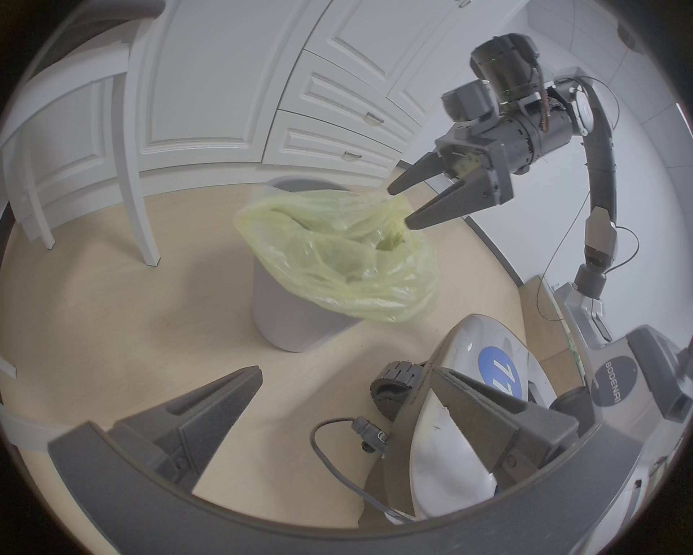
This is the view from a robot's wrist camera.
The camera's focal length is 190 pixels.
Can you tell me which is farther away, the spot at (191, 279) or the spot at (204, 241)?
I think the spot at (204, 241).
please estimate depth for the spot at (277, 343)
Its depth is about 301 millimeters.
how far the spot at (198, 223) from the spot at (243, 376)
Estimated: 487 millimeters.
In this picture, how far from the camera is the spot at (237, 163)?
The spot at (237, 163) sits about 471 millimeters away.
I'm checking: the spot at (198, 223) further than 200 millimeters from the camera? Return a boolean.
true
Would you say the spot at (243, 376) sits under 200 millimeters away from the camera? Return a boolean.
true
